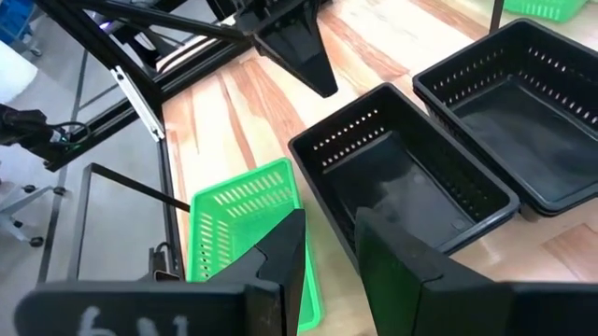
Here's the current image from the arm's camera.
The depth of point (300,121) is 45.6 cm.
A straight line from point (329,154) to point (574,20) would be 38.4 cm long.
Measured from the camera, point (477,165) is 23.2 cm away.
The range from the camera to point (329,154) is 35.0 cm.
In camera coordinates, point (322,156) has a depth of 34.9 cm.
